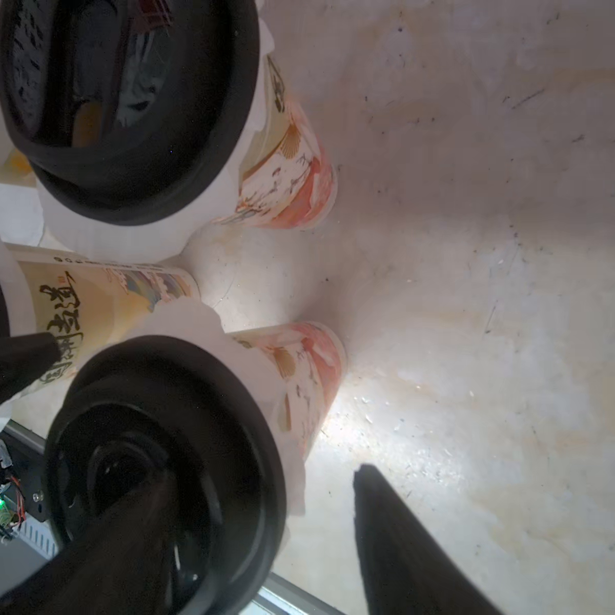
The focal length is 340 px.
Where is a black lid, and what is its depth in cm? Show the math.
Position in the image: (126, 95)
Edge pixels: (3, 112), (248, 112)
Apparent size = 248 - 3 = 245 px
Real size ≈ 7.3 cm
Distance = focal length * real size / apparent size = 340 * 7.3 / 245 = 10.1 cm
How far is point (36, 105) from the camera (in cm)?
10.2
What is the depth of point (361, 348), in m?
0.257
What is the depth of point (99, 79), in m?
0.099
